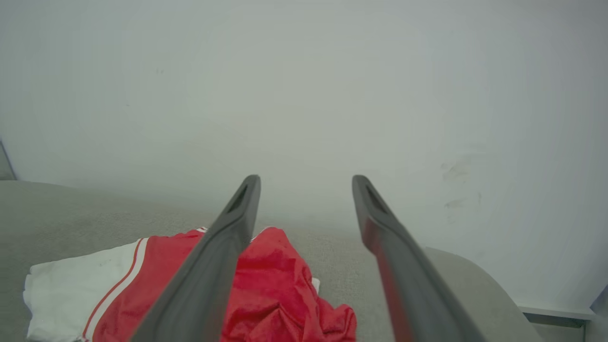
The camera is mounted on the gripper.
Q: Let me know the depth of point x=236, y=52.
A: About 20.3 in.
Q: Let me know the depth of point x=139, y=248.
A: About 13.1 in.
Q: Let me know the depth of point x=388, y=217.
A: About 3.2 in.
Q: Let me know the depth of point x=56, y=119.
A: About 25.2 in.
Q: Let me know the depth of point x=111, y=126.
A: About 24.5 in.
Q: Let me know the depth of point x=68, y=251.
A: About 12.3 in.
